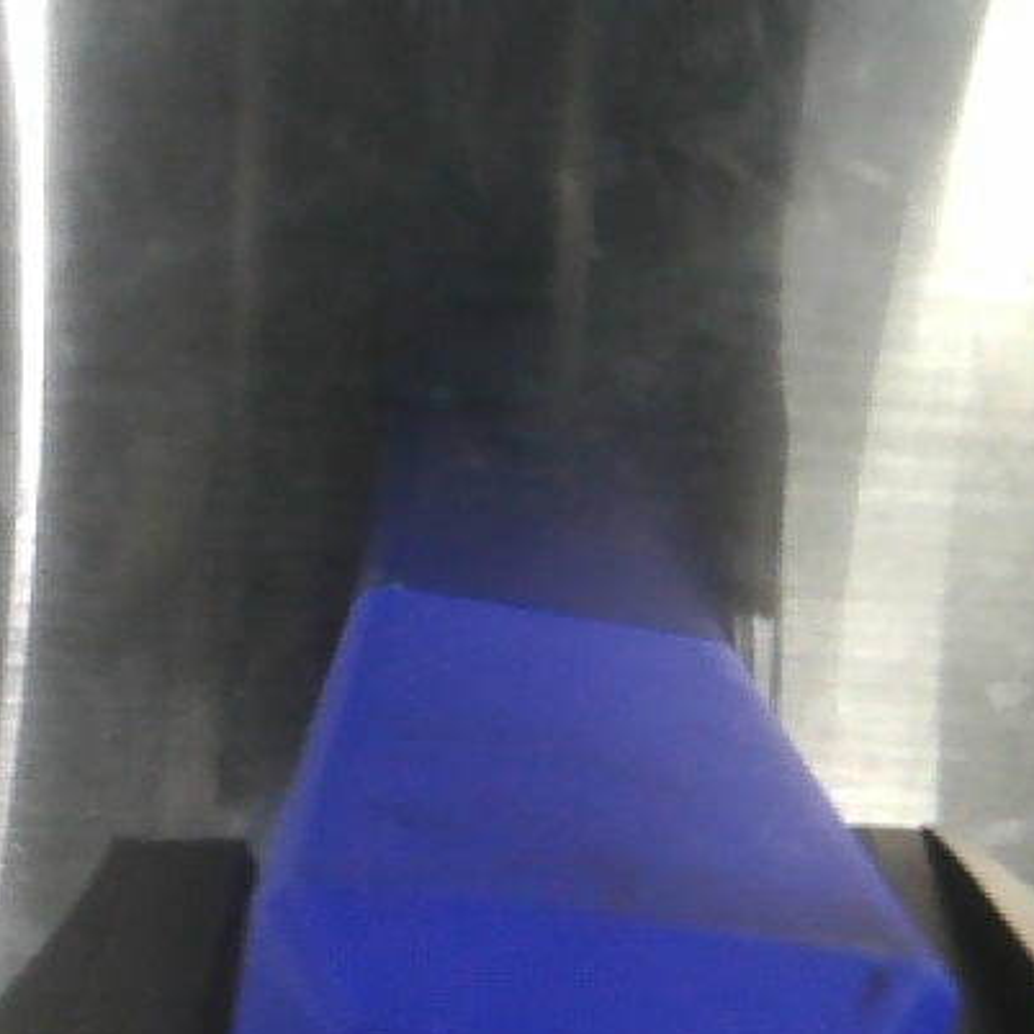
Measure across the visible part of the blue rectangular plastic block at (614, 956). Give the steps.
Physical size ≈ 4.1 cm
Edges: (255, 903), (955, 1007)
Size in pixels = sqrt((955 - 255)^2 + (1007 - 903)^2) = 708 px
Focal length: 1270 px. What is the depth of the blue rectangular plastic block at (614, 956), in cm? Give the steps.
Depth = focal length * physical size / size in pixels = 1270 * 4.1 / 708 = 7.4 cm
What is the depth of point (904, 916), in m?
0.079
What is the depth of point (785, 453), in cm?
14.4
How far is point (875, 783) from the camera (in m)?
0.155
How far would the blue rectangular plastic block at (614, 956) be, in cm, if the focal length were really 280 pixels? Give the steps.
Depth = focal length * physical size / size in pixels = 280 * 4.1 / 708 = 1.6 cm
